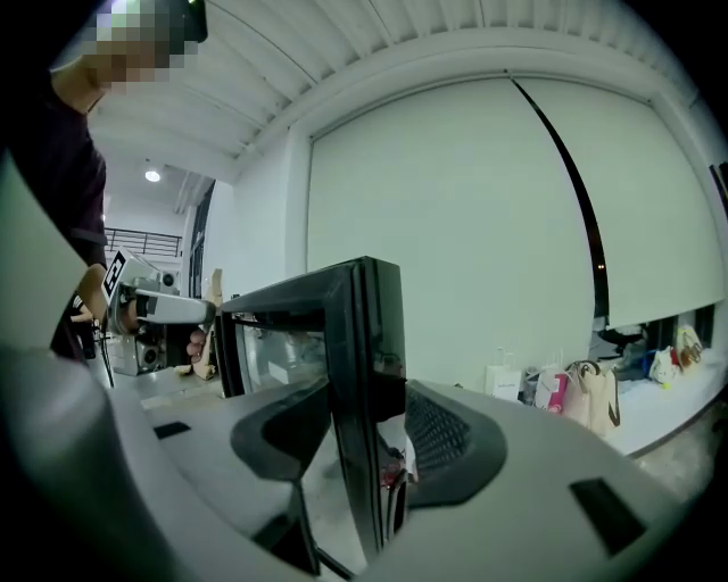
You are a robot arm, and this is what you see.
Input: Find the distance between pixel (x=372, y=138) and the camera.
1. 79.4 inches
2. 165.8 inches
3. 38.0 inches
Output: 3.
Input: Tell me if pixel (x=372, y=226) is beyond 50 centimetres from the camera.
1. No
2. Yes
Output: 2.
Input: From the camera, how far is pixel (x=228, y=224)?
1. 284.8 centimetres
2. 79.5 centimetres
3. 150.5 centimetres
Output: 3.
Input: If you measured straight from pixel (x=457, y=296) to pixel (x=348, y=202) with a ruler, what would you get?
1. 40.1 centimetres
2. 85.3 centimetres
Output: 2.
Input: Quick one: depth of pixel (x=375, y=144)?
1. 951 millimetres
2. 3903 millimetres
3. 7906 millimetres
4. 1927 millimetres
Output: 1.
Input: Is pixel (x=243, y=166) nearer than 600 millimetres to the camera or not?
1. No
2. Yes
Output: 1.
